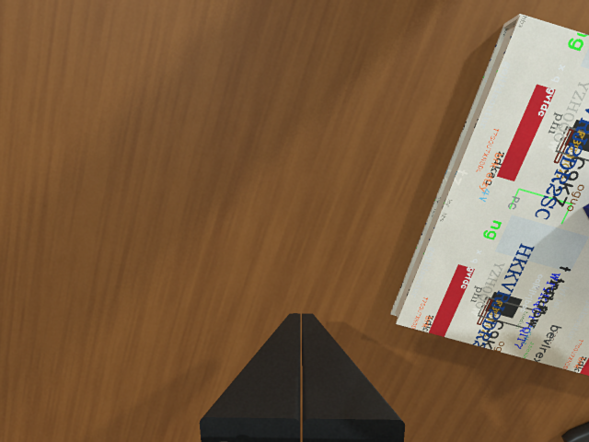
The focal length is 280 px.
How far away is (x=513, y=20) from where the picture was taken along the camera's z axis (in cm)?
12.9

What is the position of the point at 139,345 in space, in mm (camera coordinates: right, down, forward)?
(-99, 80, 180)

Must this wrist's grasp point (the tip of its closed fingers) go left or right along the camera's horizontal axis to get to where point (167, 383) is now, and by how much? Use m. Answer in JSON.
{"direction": "left", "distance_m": 0.087}

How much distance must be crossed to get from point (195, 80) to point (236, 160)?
0.045 meters

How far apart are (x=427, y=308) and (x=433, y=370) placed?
52mm

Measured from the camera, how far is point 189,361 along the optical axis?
18.2 centimetres

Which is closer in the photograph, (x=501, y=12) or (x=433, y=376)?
(x=501, y=12)

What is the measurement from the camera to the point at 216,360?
181mm

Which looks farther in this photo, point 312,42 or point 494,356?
point 494,356

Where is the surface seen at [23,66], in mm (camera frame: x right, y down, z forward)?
(-140, -79, 145)

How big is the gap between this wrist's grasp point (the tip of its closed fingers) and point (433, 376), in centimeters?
10.9

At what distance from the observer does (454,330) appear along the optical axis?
0.522 feet

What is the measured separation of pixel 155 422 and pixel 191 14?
249 mm

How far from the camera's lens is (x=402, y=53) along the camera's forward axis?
139mm

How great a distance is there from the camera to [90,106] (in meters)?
0.149

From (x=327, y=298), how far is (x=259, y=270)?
0.144 ft

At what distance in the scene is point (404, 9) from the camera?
0.135 meters

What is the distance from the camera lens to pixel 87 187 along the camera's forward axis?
0.158 metres

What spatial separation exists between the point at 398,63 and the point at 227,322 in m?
0.172

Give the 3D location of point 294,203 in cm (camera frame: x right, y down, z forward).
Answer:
(0.0, -1.0, 15.7)

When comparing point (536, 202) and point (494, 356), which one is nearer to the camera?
point (536, 202)

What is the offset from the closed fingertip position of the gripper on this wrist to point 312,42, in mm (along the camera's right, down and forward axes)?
(6, -134, 4)

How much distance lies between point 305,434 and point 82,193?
0.167 m

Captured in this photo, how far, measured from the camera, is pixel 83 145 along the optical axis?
0.153 m

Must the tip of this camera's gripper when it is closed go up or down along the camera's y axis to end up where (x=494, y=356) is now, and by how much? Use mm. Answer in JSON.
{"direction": "down", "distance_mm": 38}
